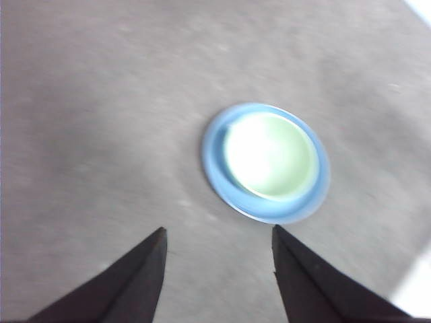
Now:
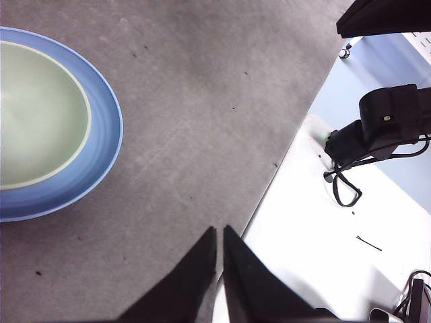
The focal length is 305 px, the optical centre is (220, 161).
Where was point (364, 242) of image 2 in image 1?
out of view
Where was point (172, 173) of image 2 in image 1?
hidden
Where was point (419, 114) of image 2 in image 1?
out of view
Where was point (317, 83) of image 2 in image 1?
out of view
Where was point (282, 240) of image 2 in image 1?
out of view
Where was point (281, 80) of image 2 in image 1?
[409, 205]
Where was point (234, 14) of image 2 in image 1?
[367, 134]
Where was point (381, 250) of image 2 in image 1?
out of view
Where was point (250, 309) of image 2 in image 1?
on the gripper
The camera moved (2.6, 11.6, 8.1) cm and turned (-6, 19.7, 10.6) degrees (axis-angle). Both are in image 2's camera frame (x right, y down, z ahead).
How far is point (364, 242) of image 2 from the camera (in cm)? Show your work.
Match in image 1: out of view, so can't triangulate
Estimated depth ≈ 48.6 cm
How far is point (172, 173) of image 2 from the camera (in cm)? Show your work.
Match in image 1: hidden, so can't triangulate
Estimated depth ≈ 37.0 cm
